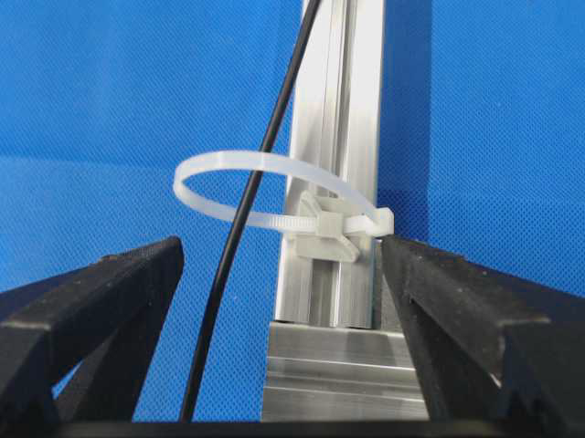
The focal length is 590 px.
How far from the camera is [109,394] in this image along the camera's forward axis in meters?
0.116

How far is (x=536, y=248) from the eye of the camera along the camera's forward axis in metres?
0.212

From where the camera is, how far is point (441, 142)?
226mm

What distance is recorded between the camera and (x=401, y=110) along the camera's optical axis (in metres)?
0.230

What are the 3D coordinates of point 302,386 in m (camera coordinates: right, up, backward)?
(0.004, -0.046, -0.172)

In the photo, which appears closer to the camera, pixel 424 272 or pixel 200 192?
pixel 424 272

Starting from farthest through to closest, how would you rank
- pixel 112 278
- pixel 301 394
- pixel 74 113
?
pixel 74 113, pixel 301 394, pixel 112 278

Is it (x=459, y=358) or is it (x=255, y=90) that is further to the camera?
(x=255, y=90)

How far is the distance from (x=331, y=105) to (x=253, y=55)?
2.12 inches

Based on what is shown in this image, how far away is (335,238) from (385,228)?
0.015m

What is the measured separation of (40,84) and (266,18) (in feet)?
0.310

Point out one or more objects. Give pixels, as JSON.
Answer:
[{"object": "wire", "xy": [228, 265]}]

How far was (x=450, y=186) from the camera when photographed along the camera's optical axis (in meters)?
0.220

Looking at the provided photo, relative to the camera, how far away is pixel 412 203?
0.218 meters

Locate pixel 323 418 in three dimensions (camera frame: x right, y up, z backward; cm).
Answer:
(1.0, -5.4, -16.9)

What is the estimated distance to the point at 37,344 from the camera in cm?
7.9

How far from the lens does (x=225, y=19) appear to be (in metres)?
0.245

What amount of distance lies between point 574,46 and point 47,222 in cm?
21.6
